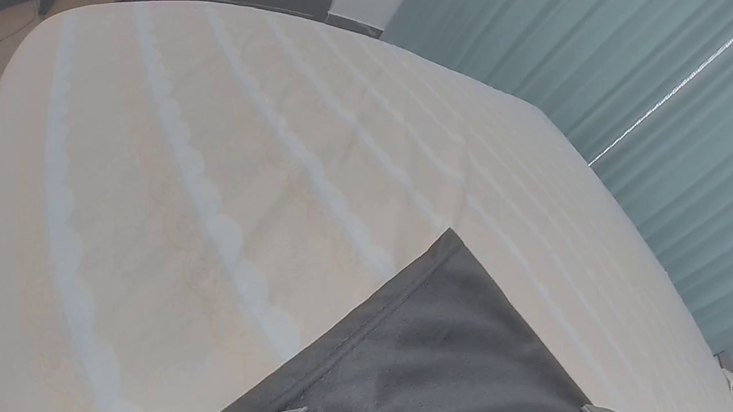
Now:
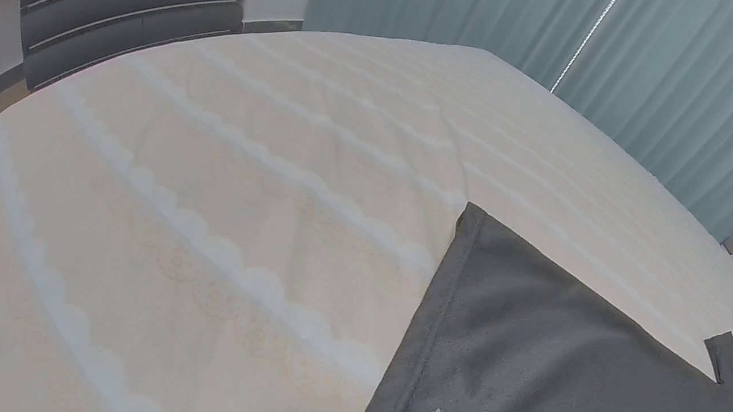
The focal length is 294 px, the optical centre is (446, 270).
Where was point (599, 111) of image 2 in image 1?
[631, 196]
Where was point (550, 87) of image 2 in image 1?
[589, 160]
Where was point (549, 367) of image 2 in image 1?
[473, 411]
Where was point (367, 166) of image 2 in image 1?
[371, 168]
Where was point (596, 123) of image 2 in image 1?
[624, 205]
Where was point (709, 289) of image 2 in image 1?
[688, 393]
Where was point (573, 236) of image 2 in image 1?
[555, 297]
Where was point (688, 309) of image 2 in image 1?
[657, 406]
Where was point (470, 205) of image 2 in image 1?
[449, 231]
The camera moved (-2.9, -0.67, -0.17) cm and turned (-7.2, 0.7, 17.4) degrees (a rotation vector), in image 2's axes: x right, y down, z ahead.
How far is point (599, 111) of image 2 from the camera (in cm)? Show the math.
Same point in image 1: (631, 196)
Lens distortion: too large to triangulate
Estimated depth ≈ 124.9 cm
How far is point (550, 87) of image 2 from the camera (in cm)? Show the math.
Same point in image 1: (589, 160)
Lens distortion: too large to triangulate
Estimated depth ≈ 128.7 cm
